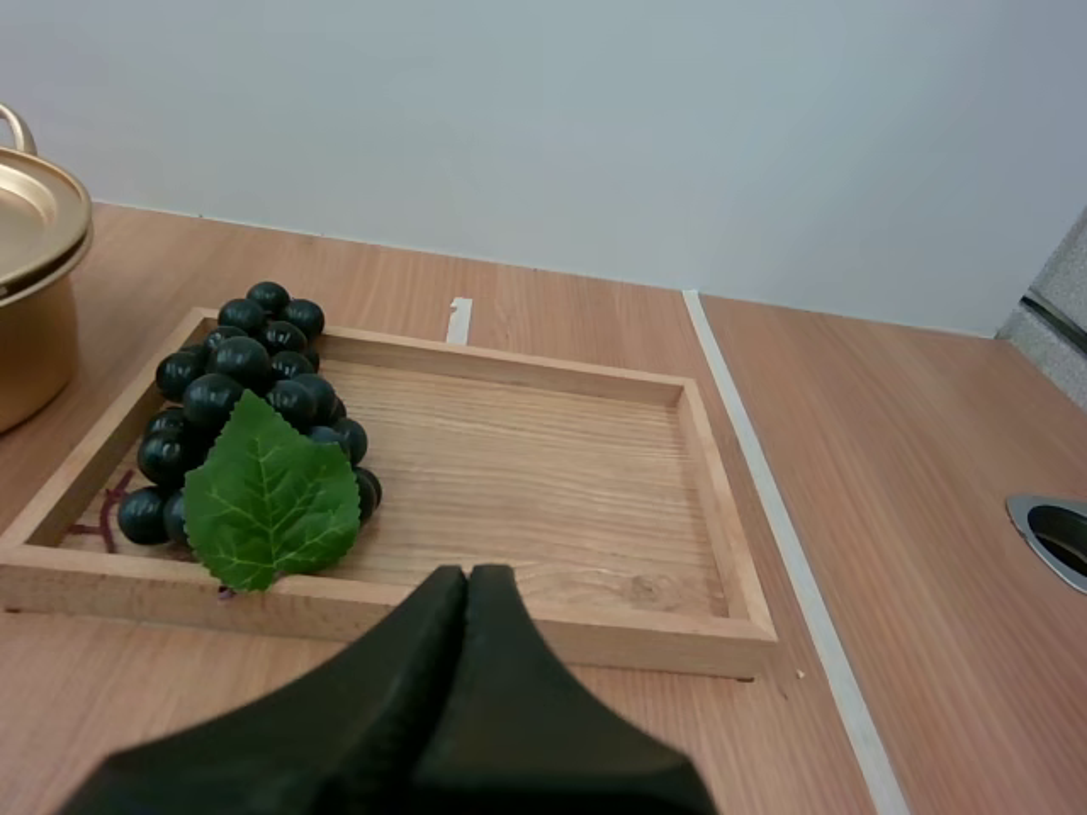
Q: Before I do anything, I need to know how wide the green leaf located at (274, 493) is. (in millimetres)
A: 54 millimetres.
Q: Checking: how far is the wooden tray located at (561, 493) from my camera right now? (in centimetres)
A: 29.4 centimetres.
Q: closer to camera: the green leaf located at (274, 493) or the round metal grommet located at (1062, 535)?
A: The green leaf.
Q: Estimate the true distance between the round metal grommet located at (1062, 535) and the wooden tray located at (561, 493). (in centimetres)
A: 27.3 centimetres.
